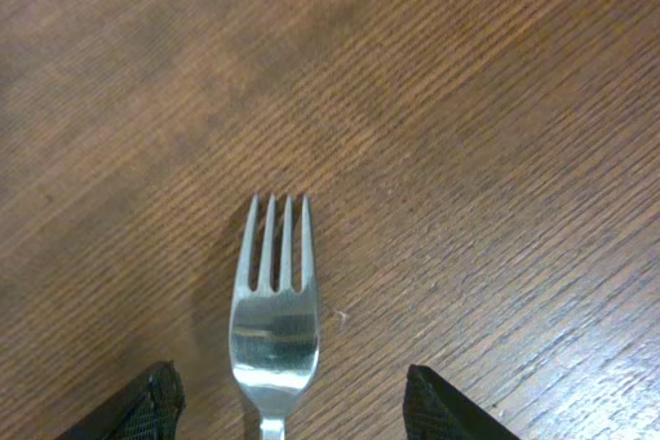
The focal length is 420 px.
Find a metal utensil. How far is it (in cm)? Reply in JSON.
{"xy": [274, 315], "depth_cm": 13.3}
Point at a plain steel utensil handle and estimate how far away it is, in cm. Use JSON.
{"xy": [271, 426], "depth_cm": 13.3}
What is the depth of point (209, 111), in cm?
14.4
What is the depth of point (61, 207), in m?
0.143
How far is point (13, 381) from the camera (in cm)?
13.9
